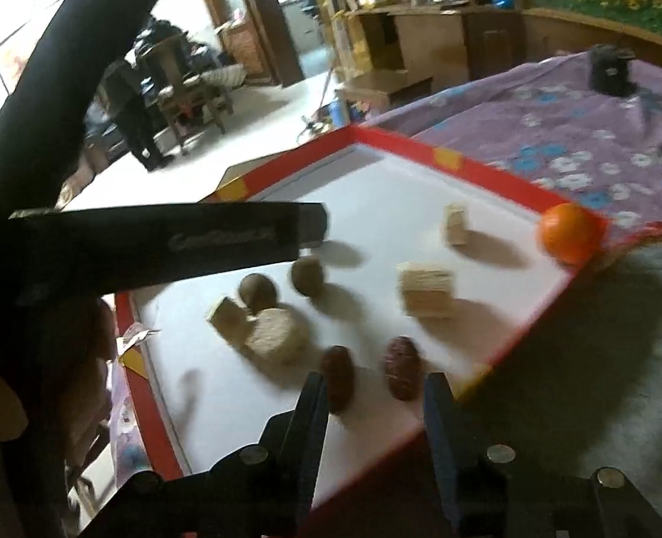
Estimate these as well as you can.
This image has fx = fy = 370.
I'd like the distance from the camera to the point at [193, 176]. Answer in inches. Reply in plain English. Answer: Looks like 95.0 in.
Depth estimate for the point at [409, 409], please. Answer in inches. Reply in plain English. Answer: About 6.0 in.
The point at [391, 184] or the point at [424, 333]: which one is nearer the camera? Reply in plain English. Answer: Going with the point at [424, 333].
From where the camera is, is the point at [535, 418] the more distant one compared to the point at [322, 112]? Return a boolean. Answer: false
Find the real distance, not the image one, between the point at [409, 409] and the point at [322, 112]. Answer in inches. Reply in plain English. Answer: I get 88.3 in.
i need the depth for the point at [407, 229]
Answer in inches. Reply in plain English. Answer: Estimated at 9.4 in.
